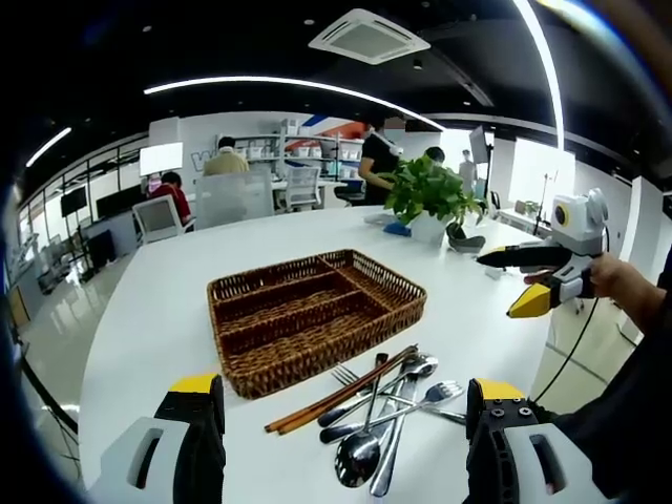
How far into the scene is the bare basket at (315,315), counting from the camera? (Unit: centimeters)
35.3

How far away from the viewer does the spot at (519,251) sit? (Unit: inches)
8.4

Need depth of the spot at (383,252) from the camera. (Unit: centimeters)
69.1

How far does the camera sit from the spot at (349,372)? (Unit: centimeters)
28.3

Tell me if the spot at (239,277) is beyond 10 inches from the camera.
Yep

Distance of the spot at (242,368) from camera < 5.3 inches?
Nope

